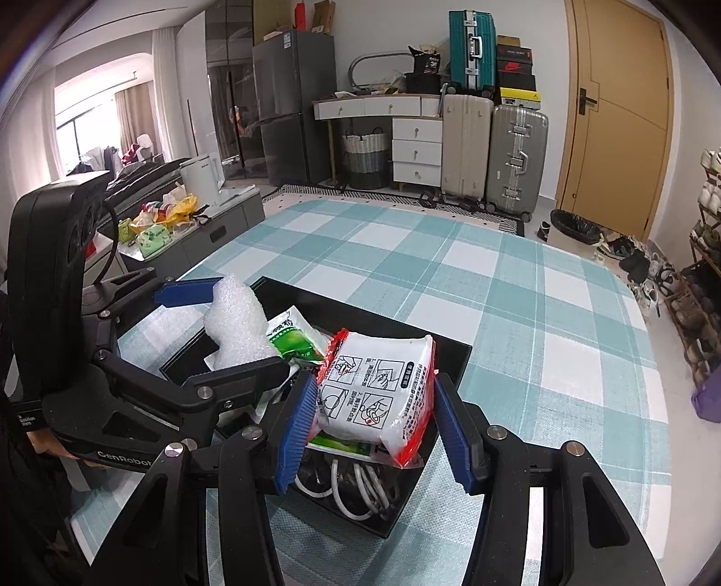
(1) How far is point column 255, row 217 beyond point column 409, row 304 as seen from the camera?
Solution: around 730 millimetres
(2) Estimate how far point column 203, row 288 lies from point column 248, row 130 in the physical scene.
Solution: around 2878 millimetres
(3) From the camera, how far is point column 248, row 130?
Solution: around 2110 millimetres
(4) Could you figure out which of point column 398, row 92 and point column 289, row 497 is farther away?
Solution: point column 398, row 92
